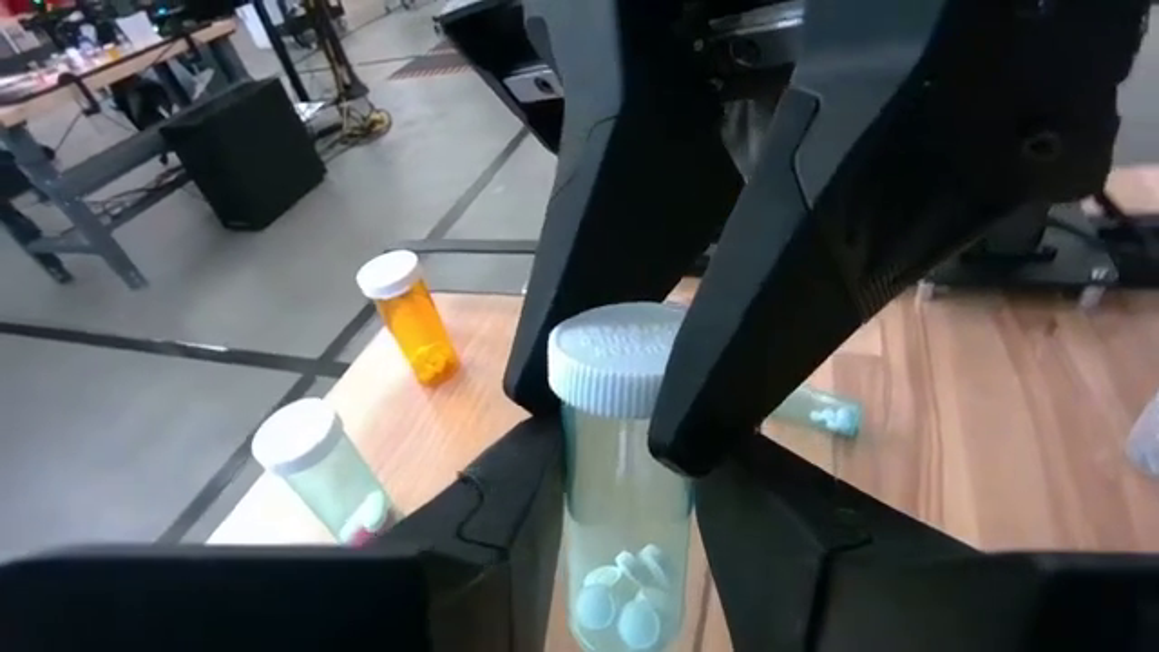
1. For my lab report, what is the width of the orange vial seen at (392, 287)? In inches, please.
roughly 0.9 in
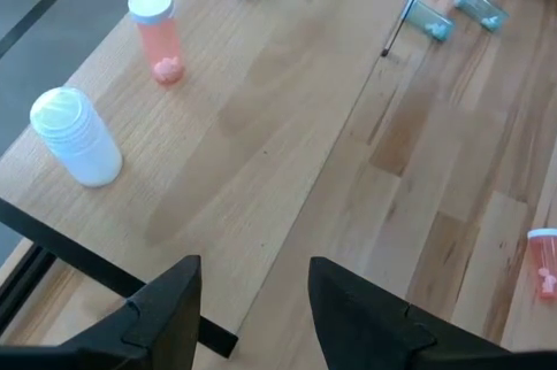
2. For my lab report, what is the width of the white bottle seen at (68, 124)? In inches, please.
roughly 1.3 in
